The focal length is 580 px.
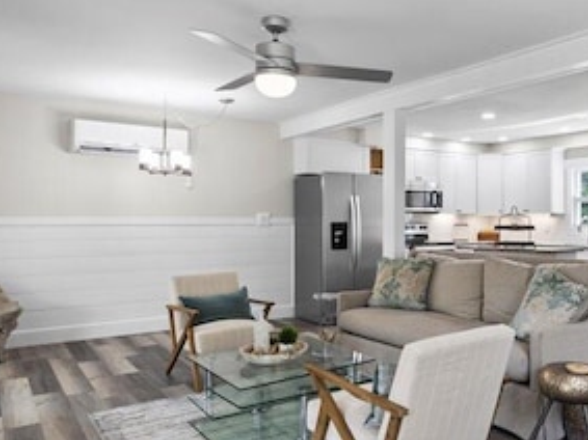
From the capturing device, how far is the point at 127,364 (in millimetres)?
5581

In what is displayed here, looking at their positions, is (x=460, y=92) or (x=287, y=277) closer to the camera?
(x=460, y=92)

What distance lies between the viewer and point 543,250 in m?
6.99

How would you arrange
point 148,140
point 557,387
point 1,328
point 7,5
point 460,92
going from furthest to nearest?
1. point 148,140
2. point 1,328
3. point 460,92
4. point 7,5
5. point 557,387

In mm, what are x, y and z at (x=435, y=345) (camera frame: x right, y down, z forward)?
(546, 479, 2157)

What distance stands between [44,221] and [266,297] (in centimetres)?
259

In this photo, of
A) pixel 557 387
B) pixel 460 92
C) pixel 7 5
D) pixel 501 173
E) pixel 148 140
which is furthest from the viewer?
pixel 501 173

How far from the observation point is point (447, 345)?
218 cm

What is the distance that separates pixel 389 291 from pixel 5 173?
4.02m

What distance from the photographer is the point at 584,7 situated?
10.4ft

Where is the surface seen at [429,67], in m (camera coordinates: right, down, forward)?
(1.13, -1.26, 4.70)

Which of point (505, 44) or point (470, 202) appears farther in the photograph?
point (470, 202)

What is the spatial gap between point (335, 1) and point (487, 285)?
2.32m

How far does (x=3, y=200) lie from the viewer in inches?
253

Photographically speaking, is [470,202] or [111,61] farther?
[470,202]

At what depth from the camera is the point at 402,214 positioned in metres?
5.47

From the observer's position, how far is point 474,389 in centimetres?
235

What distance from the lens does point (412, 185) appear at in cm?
828

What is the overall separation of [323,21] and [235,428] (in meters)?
2.60

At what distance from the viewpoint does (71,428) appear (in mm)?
3995

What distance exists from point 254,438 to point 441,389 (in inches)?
65.3

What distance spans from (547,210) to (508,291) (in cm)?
431

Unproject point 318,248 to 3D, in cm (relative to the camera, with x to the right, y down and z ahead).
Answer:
(36, 34, 724)
